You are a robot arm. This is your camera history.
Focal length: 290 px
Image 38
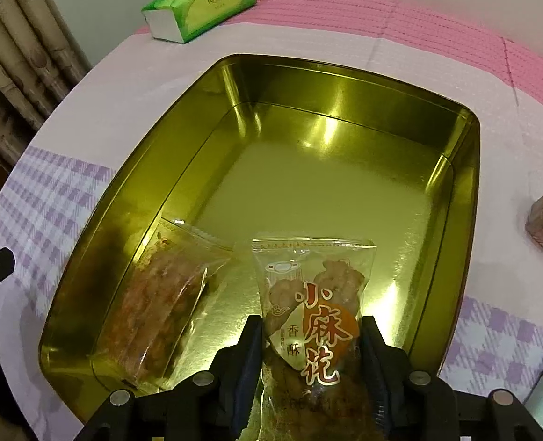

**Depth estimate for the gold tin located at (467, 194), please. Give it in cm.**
11.7cm

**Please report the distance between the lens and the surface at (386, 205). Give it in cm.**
16.3cm

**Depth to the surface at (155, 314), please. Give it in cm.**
14.2cm

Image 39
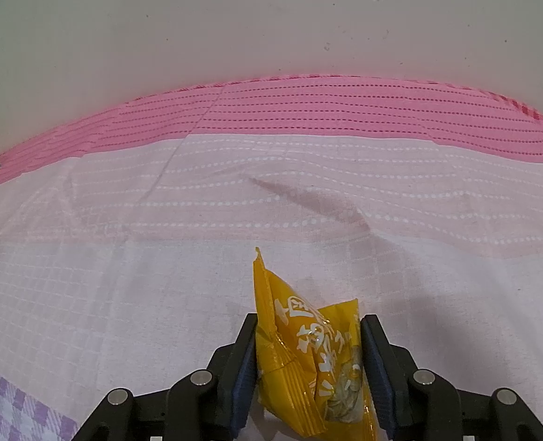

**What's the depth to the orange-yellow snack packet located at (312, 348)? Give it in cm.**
8.7cm

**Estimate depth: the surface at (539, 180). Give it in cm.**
17.4cm

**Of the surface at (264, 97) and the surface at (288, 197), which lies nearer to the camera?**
the surface at (288, 197)

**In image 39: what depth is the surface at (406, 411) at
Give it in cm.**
5.6cm

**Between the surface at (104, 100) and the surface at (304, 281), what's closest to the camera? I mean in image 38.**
the surface at (304, 281)

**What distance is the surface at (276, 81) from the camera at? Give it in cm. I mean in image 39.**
31.8cm

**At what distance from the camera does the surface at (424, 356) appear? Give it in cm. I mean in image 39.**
9.2cm

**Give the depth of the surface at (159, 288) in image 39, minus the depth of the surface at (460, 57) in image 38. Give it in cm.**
-9.2cm

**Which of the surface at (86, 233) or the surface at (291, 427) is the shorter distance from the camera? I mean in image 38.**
the surface at (291, 427)

